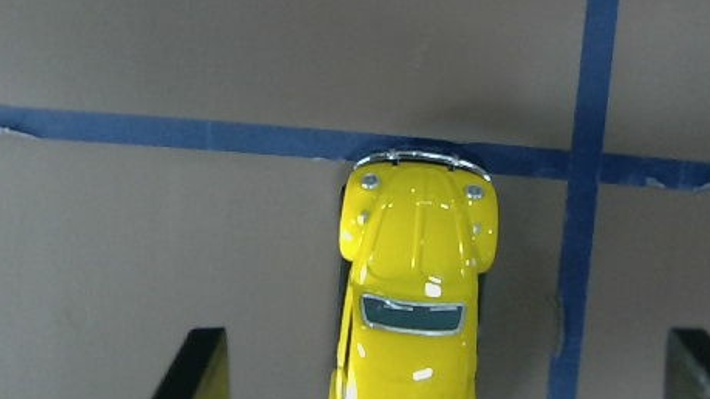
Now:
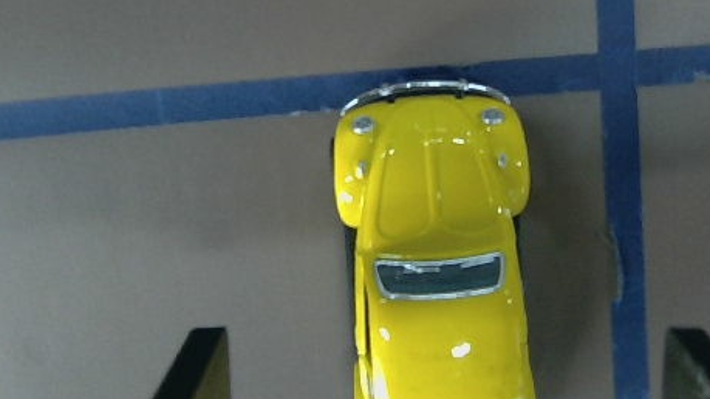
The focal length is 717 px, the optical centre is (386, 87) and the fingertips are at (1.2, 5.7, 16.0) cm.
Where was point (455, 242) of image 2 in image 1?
[429, 288]
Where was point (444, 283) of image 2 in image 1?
[414, 321]
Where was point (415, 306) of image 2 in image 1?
[388, 335]
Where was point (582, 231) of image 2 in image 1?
[535, 294]
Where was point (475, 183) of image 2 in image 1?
[452, 242]
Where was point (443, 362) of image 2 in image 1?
[403, 384]
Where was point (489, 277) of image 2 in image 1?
[451, 322]
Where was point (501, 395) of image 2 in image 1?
out of view
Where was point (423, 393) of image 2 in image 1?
out of view
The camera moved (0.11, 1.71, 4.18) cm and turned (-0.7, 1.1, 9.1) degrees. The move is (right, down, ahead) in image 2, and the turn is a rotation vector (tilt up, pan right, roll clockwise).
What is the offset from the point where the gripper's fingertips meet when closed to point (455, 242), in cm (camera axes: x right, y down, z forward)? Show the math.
Same point in image 1: (429, 288)
Lens distortion: small
With the camera's turn undone = (429, 288) rotated by (0.7, -1.1, -9.1) degrees = (446, 270)
Parallax in y = 270 − 242 = 28 px
Pixels from centre = 270 − 87 = 183 px
Depth = (focal length × move down − pixels from centre × move ahead) ÷ parallax = (717 × 1.71 − 183 × 4.18) ÷ 28 = (1226.07 − 764.94) ÷ 28 = 461.13 ÷ 28 = 16.5 cm
Right of the camera = (x − centre x) × depth ÷ focal length = (455 − 386) × 16.5 ÷ 717 = 1.6 cm
Down from the camera = (y − centre y) × depth ÷ focal length = (242 − 87) × 16.5 ÷ 717 = 3.6 cm
From the fingertips = (right, down, depth) − fingertips = (1.6, 3.6, 16.5) − (1.2, 5.7, 16.0) = (0.4, -2.1, 0.5) cm
Between the fingers? no
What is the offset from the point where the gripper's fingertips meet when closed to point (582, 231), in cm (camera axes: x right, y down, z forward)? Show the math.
Same point in image 1: (535, 294)
Lens distortion: small
With the camera's turn undone = (535, 294) rotated by (0.7, -1.1, -9.1) degrees = (550, 259)
Parallax in x = 550 − 582 = -32 px
Pixels from centre = 550 − 386 = 164 px
Depth = (focal length × move right − pixels from centre × move ahead) ÷ parallax = (717 × 0.11 − 164 × 4.18) ÷ (-32) = (78.87 − 685.52) ÷ (-32) = -606.65 ÷ (-32) = 19.0 cm
Right of the camera = (x − centre x) × depth ÷ focal length = (582 − 386) × 19.0 ÷ 717 = 5.2 cm
Down from the camera = (y − centre y) × depth ÷ focal length = (231 − 87) × 19.0 ÷ 717 = 3.8 cm
From the fingertips = (right, down, depth) − fingertips = (5.2, 3.8, 19.0) − (1.2, 5.7, 16.0) = (4.0, -1.9, 3.0) cm
Between the fingers? no
